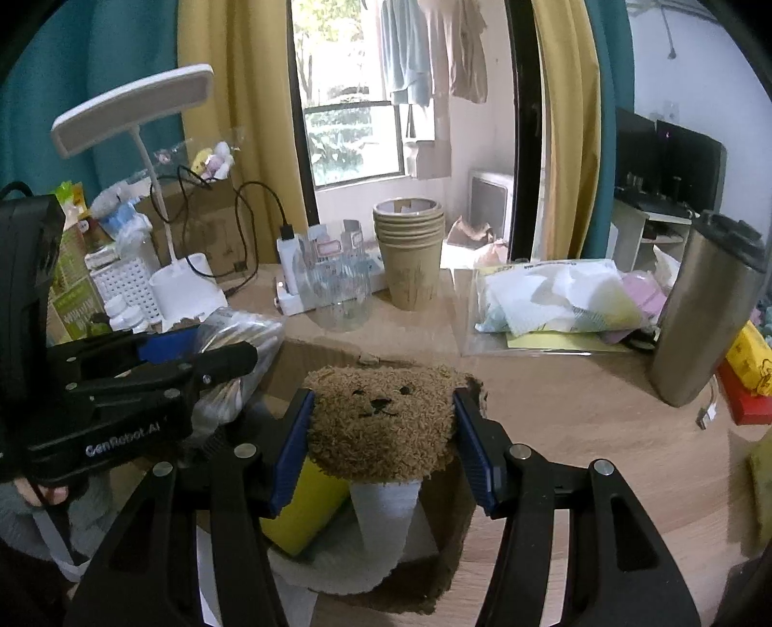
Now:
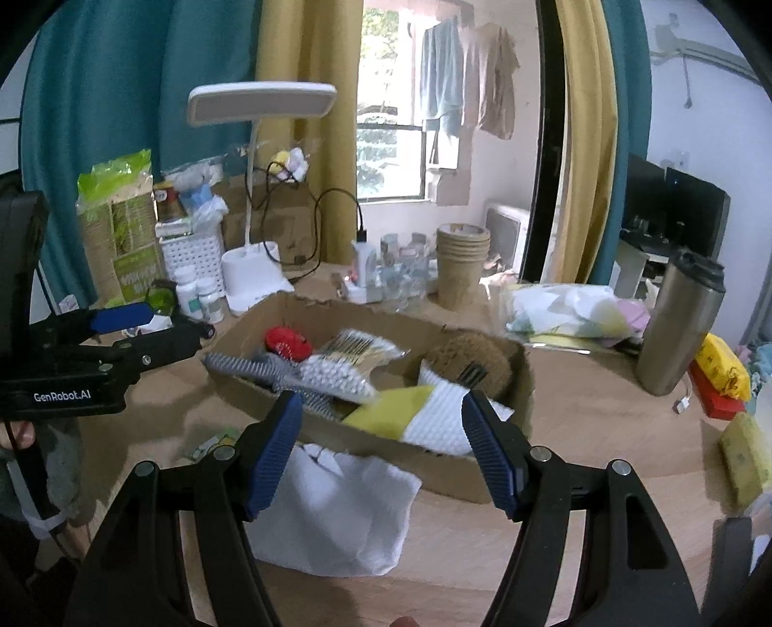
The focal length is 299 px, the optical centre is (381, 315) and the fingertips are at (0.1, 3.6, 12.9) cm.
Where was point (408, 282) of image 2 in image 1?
[340, 282]
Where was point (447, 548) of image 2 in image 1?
out of view
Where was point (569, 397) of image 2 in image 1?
[562, 427]
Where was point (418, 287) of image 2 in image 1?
[353, 288]
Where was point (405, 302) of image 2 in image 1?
[341, 307]
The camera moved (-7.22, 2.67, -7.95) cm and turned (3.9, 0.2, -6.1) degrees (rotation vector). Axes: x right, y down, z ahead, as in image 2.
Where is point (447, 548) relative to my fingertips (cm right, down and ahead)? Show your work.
Match in image 1: out of view, so can't triangulate
Depth by eye: about 15.2 cm
Right of the camera: about 4.4 cm
Down from the camera: about 15.7 cm
From the fingertips = (right, down, depth) - fingertips = (4.4, 15.7, 15.2) - (0.1, 3.6, 12.9) = (4.3, 12.1, 2.3) cm
Between the fingers? no
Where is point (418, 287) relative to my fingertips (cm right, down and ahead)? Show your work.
Match in image 1: (353, 288)
Lens distortion: small
With the camera's turn undone = (353, 288) rotated by (-3.9, -0.2, 6.1) degrees = (354, 306)
Disparity in x = 354 - 418 = -64 px
Pixels from centre = 354 - 381 = -27 px
Depth = (focal length * move right - pixels from centre * move ahead) / disparity = (299 * (-7.22) - (-27) * (-7.95)) / (-64) = (-2158.78 - 214.65) / (-64) = -2373.43 / (-64) = 37.1 cm
Right of the camera = (x - centre x) * depth / focal length = (418 - 381) * 37.1 / 299 = 4.6 cm
Down from the camera = (y - centre y) * depth / focal length = (287 - 315) * 37.1 / 299 = -3.5 cm
From the fingertips = (right, down, depth) - fingertips = (4.6, -3.5, 37.1) - (0.1, 3.6, 12.9) = (4.5, -7.1, 24.2) cm
Between the fingers? no
